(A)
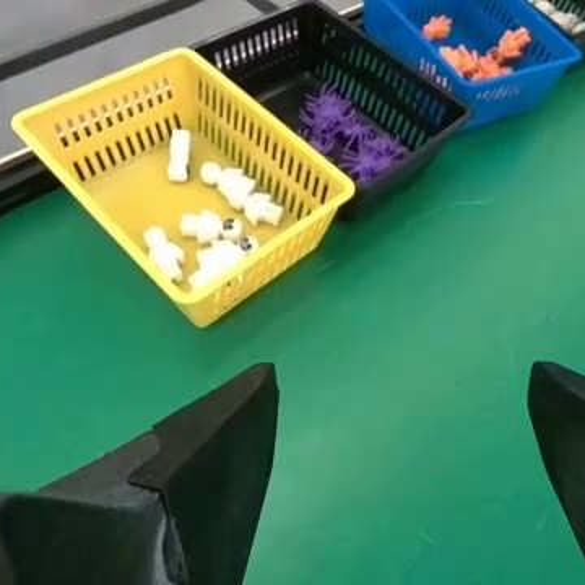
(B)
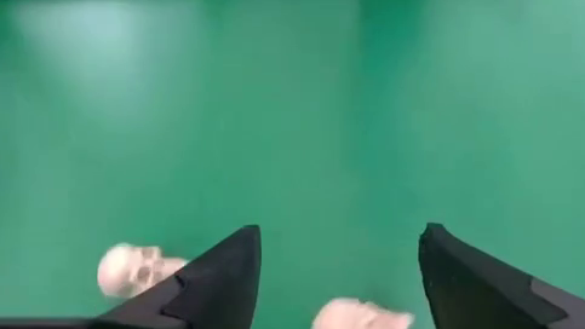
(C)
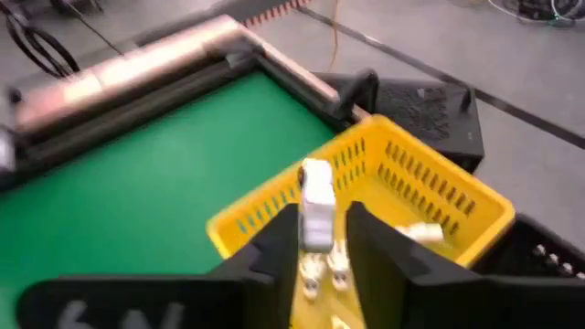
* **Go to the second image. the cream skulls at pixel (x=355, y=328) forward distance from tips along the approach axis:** 9 mm
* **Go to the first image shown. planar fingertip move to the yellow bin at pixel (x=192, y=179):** 113 mm left; 13 mm up
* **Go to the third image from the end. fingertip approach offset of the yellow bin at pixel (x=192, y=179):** 237 mm
